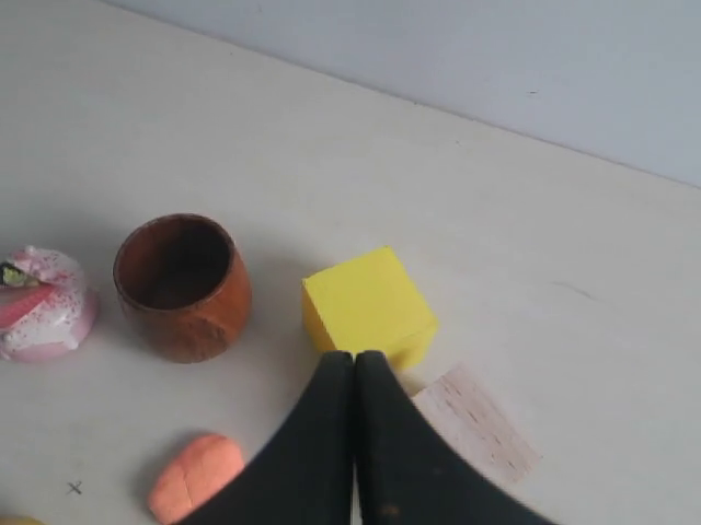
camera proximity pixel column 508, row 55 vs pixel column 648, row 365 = pixel column 648, row 365
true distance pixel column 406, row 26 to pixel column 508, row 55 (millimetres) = 88
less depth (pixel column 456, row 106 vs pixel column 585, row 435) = pixel column 585, row 435
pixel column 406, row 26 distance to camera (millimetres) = 460
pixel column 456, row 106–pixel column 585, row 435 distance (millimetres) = 301
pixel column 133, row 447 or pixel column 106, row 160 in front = pixel column 133, row 447
